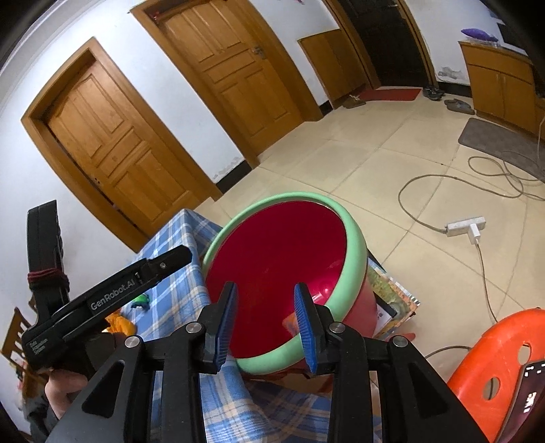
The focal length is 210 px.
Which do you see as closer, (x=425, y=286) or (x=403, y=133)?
(x=425, y=286)

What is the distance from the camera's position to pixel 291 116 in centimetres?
202.2

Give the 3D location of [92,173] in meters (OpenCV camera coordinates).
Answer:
(-1.662, -0.563, 1.425)

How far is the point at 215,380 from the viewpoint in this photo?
5.86 inches

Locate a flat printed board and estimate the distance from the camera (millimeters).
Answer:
(392, 296), 355 millimeters

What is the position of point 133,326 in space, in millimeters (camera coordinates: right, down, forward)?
(-212, 147, 258)

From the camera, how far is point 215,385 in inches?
5.73

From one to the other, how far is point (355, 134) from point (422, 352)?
149.4 cm

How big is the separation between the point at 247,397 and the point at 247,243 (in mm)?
253

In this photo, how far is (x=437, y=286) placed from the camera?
1.659 ft

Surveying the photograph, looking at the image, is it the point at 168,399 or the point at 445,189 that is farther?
the point at 445,189

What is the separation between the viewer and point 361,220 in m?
0.88

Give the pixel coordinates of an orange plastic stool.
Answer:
(490, 344)

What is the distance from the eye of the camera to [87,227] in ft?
4.43

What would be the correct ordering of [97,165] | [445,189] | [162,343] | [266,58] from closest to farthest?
[162,343], [445,189], [97,165], [266,58]

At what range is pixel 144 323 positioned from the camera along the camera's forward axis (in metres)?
0.26

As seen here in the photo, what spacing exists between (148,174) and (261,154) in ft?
3.73

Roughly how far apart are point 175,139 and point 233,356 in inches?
67.52

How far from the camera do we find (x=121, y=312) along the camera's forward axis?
32.7 cm
